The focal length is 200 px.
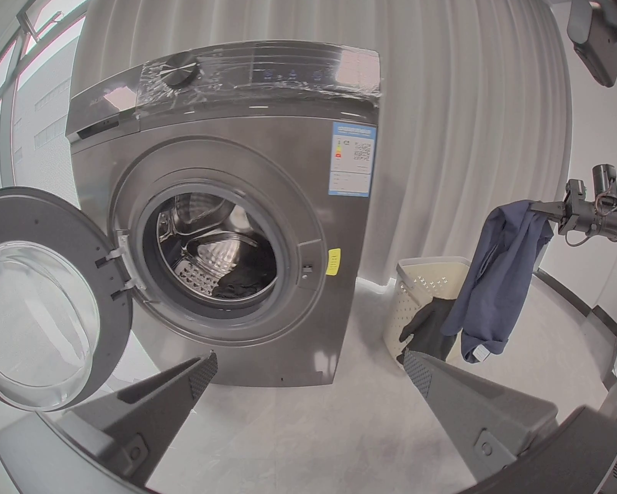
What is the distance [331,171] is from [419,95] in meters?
0.79

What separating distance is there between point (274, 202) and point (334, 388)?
1.996 feet

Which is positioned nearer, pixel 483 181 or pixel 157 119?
pixel 157 119

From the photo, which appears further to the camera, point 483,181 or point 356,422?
point 483,181

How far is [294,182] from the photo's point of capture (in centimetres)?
29.6

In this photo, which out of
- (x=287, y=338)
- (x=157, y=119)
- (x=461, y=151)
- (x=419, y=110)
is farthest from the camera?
(x=461, y=151)

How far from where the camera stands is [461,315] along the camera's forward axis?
1.194ft

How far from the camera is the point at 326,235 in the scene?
335mm

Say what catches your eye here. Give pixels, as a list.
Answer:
- door (32, 299)

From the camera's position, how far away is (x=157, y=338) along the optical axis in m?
0.43

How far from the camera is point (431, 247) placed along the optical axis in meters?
0.99

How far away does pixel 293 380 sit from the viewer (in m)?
0.53

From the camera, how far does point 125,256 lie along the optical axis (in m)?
0.33

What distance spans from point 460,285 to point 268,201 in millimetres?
850

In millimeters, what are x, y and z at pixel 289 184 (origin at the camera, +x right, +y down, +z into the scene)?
(-29, -97, 299)

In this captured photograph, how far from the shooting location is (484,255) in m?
0.31

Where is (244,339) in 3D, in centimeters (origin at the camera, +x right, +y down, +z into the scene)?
(-15.5, 22.5, 44.1)

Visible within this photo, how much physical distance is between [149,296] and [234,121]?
418 mm
